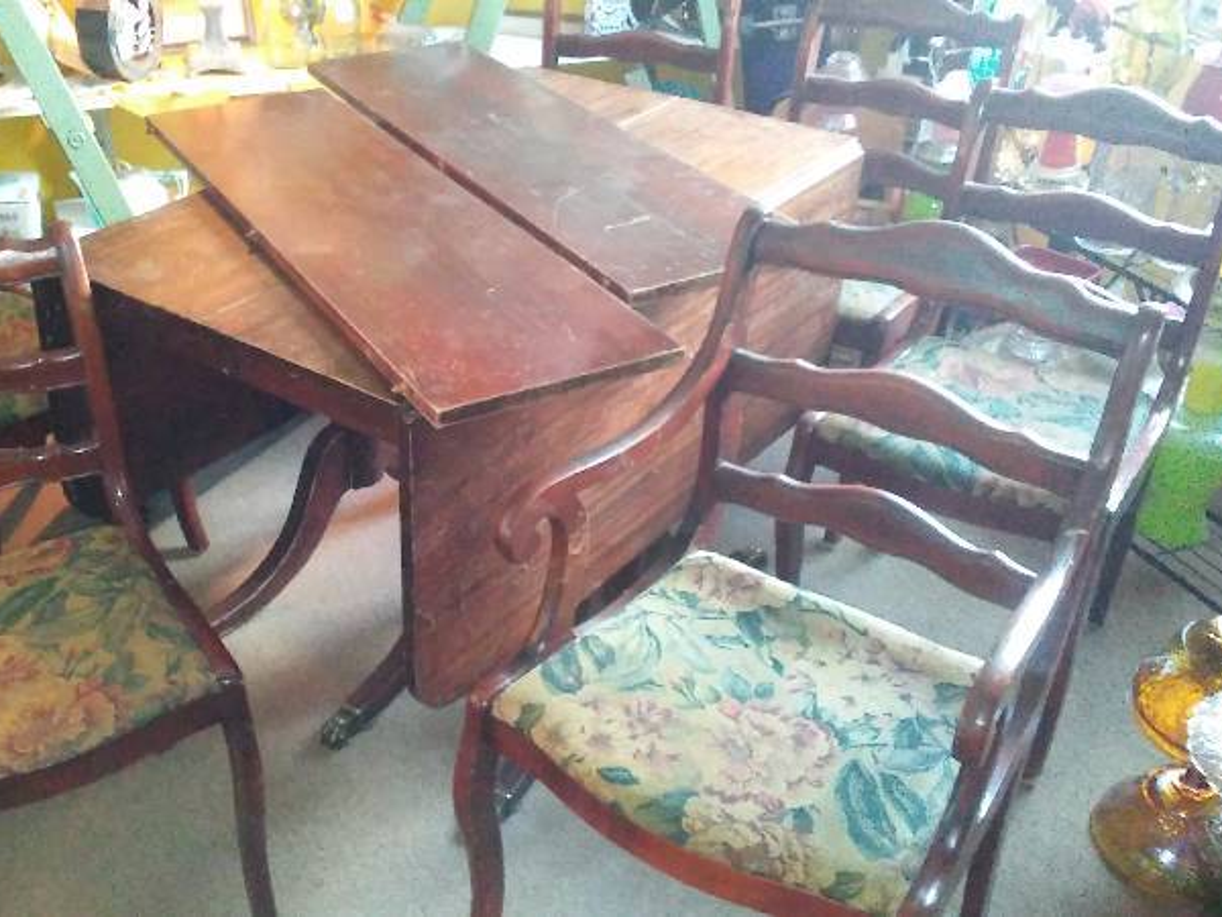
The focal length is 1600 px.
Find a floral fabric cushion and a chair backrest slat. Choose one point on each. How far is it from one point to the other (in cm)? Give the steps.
Floral fabric cushion: at (13, 665), depth ≈ 198.2 cm
Chair backrest slat: at (956, 276), depth ≈ 186.3 cm
Gap across the image ≈ 121.9 cm
Depth gap = 198.2 − 186.3 = 11.9 cm
Distance = √(gap across the image² + depth gap²) = √(121.9² + 11.9²) = 122.5 cm
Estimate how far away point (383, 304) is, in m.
2.106
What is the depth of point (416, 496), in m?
2.043
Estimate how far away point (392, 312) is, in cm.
208.8
